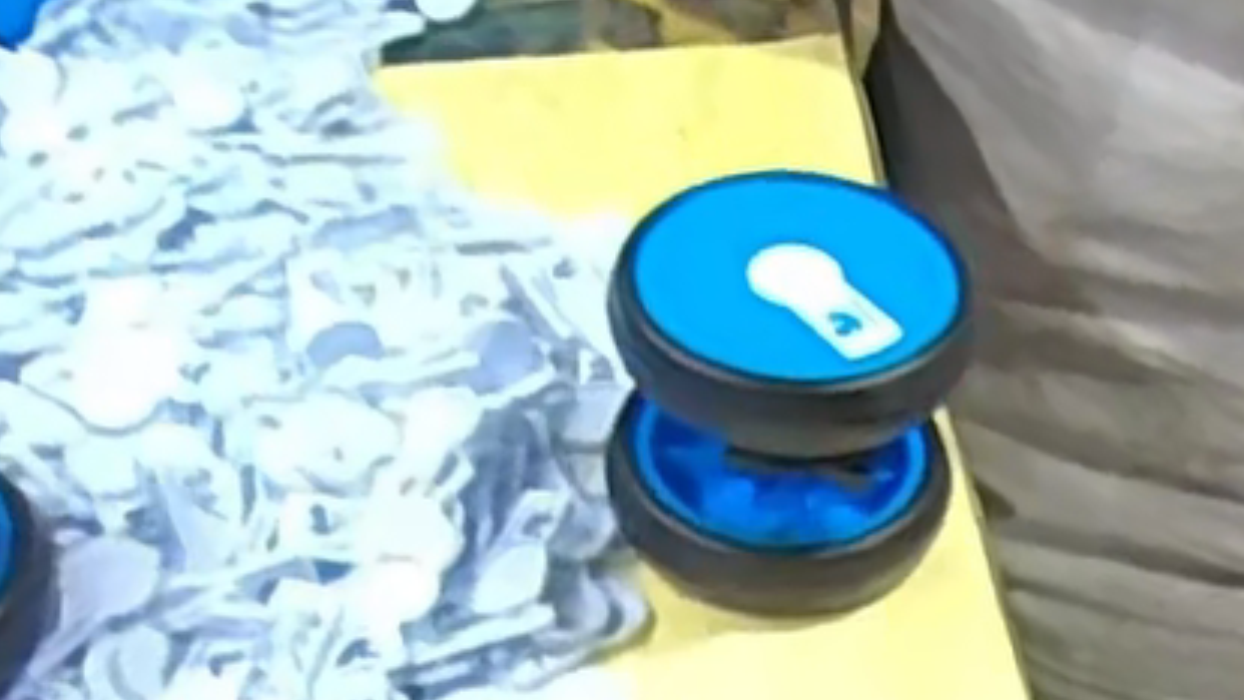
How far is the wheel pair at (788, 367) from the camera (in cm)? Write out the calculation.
Endpoints: (788, 170), (788, 618)
True size ~ 17.3 cm
Size in the image = 618 - 170 = 448 px
Focal length ~ 1930 px
Depth = focal length * true size / size in the image = 1930 * 17.3 / 448 = 74.5 cm
